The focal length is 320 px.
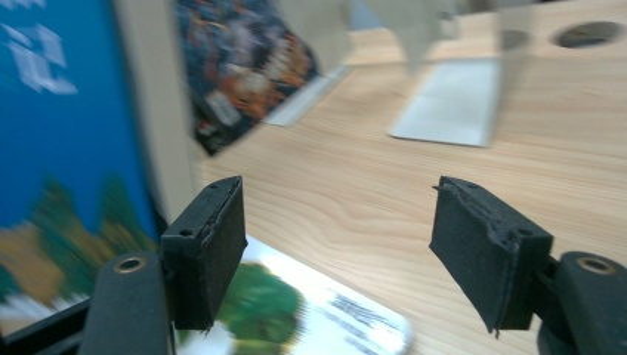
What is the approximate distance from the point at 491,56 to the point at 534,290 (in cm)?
32.1

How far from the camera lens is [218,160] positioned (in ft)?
1.271

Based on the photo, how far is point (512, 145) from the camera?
23.4cm

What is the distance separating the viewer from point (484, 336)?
15.5 centimetres

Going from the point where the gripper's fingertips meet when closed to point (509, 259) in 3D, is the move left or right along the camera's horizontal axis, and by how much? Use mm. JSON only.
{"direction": "right", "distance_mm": 33}

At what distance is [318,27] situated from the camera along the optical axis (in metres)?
0.356

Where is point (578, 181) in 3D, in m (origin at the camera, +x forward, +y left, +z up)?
(0.194, -0.163, -0.002)

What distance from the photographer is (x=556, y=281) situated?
0.210ft

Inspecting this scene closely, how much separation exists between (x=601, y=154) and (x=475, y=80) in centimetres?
13.1

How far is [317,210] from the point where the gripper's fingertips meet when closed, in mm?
150

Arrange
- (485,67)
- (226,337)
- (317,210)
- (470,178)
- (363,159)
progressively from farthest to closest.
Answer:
(485,67) → (363,159) → (317,210) → (470,178) → (226,337)

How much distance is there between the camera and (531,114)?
9.74 inches

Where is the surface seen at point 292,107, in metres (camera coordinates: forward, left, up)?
(0.412, 0.026, 0.091)

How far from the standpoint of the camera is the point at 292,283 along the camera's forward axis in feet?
0.667

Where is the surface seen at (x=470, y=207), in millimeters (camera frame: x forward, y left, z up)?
(83, -41, -8)

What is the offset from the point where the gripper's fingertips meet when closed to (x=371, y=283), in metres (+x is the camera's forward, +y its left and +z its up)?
(0.085, -0.028, -0.056)

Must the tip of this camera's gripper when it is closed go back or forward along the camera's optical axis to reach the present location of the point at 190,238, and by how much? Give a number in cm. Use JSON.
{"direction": "back", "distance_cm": 4.6}

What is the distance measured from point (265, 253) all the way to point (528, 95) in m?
0.249

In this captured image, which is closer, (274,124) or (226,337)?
(226,337)

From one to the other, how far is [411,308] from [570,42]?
0.293 m

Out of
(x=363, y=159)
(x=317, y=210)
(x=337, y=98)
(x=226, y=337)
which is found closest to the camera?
(x=226, y=337)

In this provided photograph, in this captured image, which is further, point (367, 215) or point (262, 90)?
point (262, 90)

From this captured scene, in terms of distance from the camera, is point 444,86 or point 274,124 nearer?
point 444,86

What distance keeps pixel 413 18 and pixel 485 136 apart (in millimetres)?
119

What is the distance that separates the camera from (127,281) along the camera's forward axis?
61 millimetres

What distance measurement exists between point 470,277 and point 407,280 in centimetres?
11.5

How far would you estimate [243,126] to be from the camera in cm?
40.4
